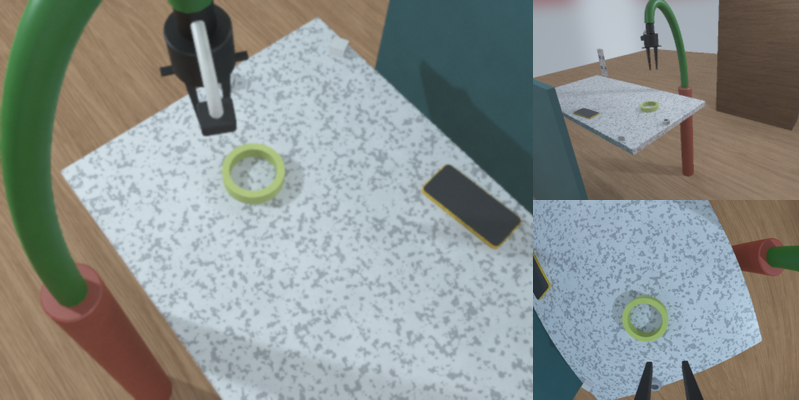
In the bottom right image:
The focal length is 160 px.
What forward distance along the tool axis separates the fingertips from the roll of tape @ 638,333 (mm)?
About 193mm, forward only.
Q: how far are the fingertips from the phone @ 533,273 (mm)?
Roughly 422mm.
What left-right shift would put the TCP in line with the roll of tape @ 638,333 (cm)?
Looks like 6.2cm to the left.
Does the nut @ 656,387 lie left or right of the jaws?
Left, I think.
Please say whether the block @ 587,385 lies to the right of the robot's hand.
No
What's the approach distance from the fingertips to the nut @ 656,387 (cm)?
Looks like 20.5cm.
